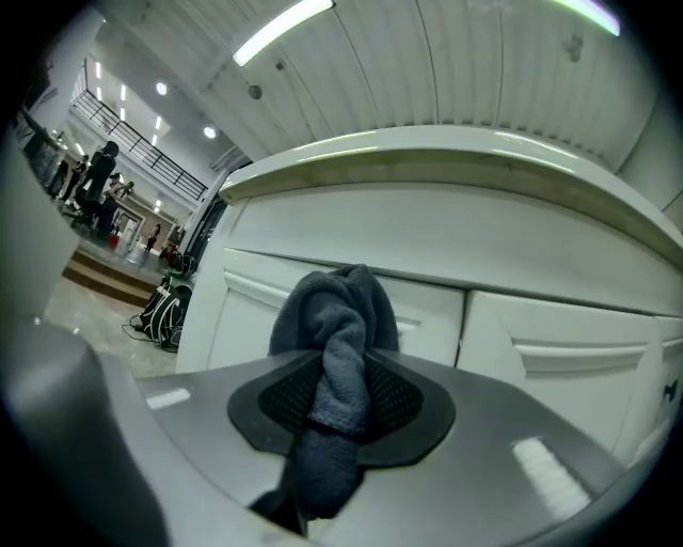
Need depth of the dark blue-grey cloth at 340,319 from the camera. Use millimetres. Estimated at 98 mm.
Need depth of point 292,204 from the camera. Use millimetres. Estimated at 175 mm.
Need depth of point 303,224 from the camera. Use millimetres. Estimated at 157 mm.
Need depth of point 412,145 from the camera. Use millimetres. Estimated at 105 mm.
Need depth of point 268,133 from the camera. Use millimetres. Estimated at 1912 mm.
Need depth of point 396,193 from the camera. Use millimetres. Estimated at 132 mm.
